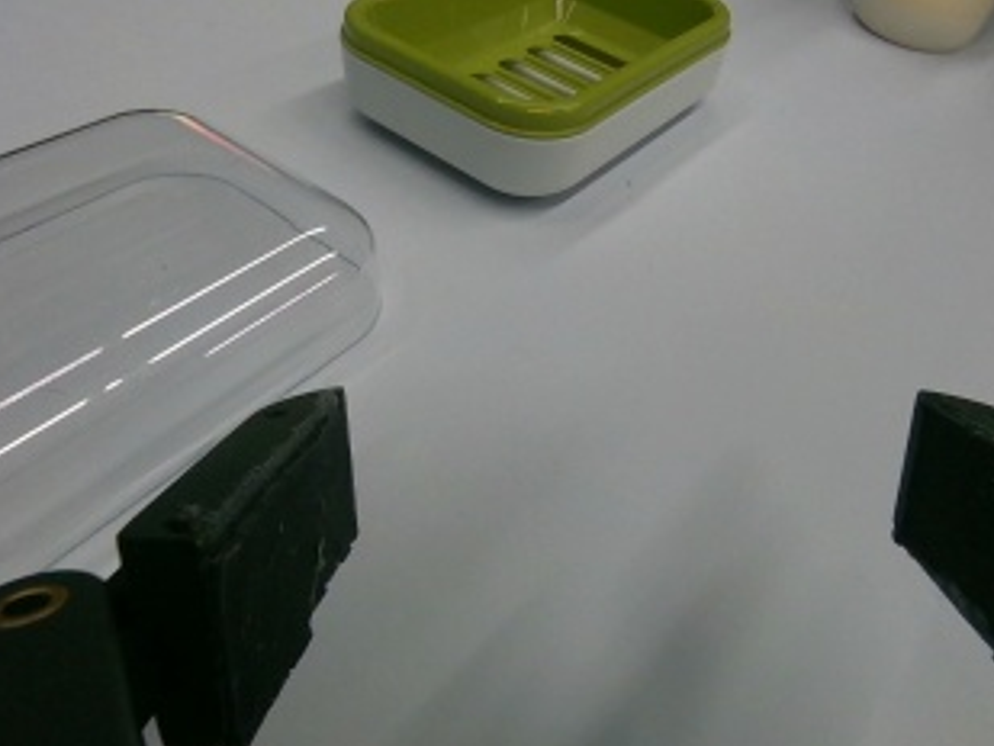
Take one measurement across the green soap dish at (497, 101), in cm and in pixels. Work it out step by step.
Real span: about 12.9 cm
Edges: (352, 96), (702, 96)
Span in pixels = 702 - 352 = 350 px
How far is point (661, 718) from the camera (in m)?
0.140
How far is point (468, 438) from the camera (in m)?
0.175
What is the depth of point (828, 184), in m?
0.270
